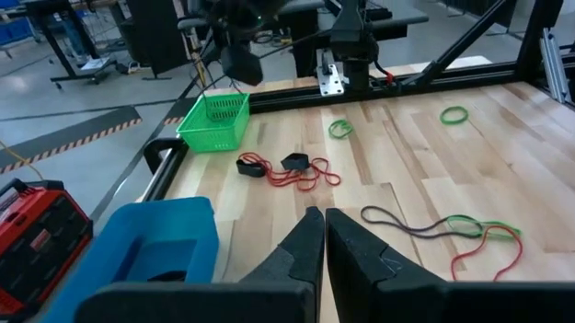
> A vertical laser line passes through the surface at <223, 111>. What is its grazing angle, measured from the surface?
15 degrees
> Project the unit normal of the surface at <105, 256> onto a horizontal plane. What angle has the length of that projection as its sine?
87 degrees
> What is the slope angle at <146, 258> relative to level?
5 degrees
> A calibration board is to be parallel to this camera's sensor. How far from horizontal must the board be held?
54 degrees
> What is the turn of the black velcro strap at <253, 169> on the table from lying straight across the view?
19 degrees
